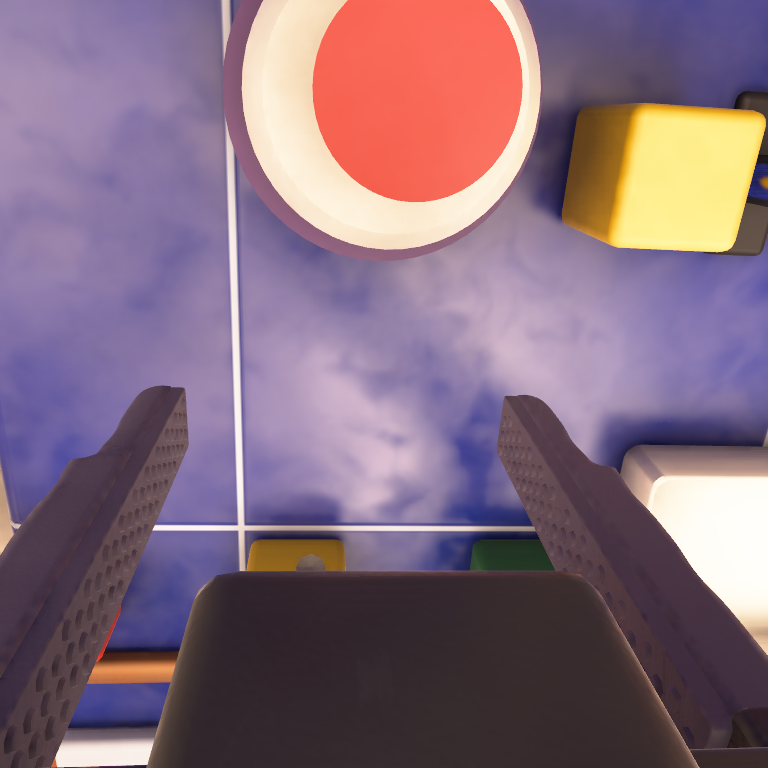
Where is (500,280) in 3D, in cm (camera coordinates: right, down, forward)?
(5.4, -4.8, 30.1)

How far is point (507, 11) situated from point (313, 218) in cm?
7.9

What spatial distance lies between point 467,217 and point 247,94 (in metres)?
0.075

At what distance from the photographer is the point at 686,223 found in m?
0.236

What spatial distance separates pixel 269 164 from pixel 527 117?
7.7 cm

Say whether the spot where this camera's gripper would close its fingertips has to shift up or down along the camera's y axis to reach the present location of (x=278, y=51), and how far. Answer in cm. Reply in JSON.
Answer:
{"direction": "up", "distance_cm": 10.0}

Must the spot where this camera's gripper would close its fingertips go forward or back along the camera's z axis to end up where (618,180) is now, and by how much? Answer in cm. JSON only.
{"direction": "forward", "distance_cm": 6.4}

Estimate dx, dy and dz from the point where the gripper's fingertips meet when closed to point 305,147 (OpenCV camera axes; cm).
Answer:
(-1.3, -7.8, 1.8)

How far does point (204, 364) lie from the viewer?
0.305 meters

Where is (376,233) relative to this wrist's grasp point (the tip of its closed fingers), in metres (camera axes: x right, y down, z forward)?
(0.007, -0.056, 0.029)

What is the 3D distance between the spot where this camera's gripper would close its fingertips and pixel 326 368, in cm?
14.5

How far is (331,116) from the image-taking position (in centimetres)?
14.1

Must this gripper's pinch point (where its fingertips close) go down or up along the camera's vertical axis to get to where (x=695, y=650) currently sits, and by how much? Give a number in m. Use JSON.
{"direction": "down", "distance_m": 0.027}

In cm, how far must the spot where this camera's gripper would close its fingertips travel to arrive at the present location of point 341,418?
15.4

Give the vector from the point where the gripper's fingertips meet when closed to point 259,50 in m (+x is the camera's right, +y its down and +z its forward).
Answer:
(-0.025, -0.102, 0.011)

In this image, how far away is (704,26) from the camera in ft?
0.873

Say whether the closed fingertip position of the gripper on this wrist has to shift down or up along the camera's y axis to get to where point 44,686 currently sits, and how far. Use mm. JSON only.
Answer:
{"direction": "down", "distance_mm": 28}

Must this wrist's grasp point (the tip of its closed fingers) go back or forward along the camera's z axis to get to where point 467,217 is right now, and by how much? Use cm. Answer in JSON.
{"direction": "forward", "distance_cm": 3.4}

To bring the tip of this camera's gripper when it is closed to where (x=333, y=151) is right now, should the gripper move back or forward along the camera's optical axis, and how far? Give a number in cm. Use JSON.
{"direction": "back", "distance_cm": 2.5}

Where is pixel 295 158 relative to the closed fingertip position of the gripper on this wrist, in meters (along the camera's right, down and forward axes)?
(-0.016, -0.075, 0.019)
